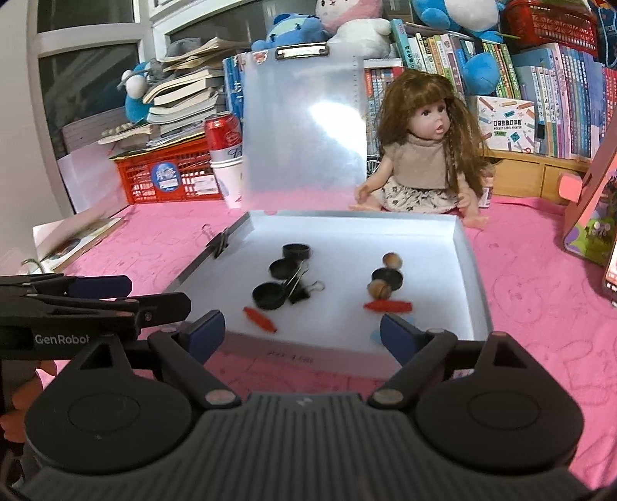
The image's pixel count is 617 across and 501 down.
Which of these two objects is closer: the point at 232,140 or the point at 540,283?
the point at 540,283

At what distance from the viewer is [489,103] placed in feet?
1.22

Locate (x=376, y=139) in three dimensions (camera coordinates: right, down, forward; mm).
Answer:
(122, -179, 453)

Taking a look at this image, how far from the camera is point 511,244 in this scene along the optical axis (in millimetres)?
315

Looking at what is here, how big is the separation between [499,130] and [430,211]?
0.21 metres

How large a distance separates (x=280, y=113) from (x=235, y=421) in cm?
50.6

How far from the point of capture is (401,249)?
13.15 inches

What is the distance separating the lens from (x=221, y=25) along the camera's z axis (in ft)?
2.10

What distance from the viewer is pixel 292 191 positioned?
48.7 cm

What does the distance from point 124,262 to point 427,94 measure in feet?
1.73

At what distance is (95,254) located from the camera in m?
0.46

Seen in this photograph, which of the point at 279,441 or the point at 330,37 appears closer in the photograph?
the point at 279,441

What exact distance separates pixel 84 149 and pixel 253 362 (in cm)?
71.3

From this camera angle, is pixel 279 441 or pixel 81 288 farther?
pixel 81 288

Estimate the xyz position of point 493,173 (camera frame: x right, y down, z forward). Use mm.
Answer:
(302, -116, 380)

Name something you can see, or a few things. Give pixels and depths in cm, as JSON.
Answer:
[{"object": "doll", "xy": [428, 154], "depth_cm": 38.6}, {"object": "shallow translucent white box", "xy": [469, 262], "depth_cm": 26.2}, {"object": "black binder clip", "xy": [303, 291], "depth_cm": 28.1}]

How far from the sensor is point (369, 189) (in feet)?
1.44

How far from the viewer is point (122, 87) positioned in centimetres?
53.5
